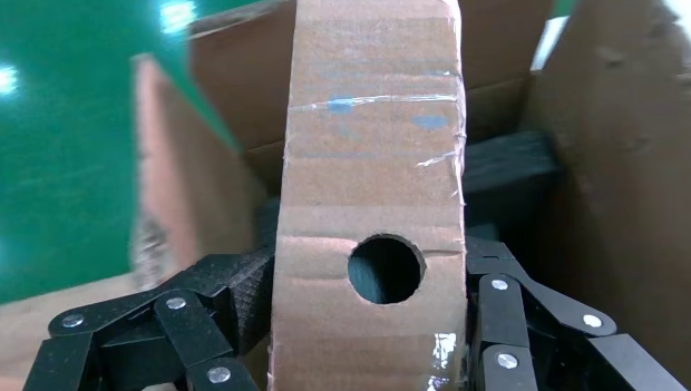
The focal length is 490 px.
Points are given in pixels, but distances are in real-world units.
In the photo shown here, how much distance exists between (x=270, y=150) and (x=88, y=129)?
111.3cm

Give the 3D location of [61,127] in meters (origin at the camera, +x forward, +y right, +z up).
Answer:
(1.370, -0.797, 0.190)

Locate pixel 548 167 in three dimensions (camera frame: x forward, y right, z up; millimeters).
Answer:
(433, 182, 25)

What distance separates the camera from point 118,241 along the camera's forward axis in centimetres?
122.9

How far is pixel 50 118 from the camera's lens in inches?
54.57

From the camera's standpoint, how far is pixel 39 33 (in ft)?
4.847

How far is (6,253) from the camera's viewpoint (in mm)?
1298

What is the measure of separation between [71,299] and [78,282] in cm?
6.8

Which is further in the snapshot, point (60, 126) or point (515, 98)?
point (60, 126)

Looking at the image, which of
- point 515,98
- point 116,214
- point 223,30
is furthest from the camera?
point 116,214

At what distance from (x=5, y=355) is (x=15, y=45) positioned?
92.8cm

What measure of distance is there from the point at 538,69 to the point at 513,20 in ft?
0.275

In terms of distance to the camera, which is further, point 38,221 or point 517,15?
point 38,221

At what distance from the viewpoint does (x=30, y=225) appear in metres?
1.306

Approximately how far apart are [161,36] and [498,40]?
1217mm

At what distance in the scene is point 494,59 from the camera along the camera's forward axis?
425 millimetres

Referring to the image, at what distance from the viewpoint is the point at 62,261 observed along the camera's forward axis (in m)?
1.251

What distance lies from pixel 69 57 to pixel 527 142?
142.9 cm

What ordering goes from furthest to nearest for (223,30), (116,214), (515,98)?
1. (116,214)
2. (515,98)
3. (223,30)

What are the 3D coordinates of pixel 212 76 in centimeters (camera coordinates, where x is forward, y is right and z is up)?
(35.5, -9.6, 8.6)

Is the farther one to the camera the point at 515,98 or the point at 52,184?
the point at 52,184

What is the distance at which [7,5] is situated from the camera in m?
1.533

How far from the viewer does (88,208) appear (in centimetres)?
128.0
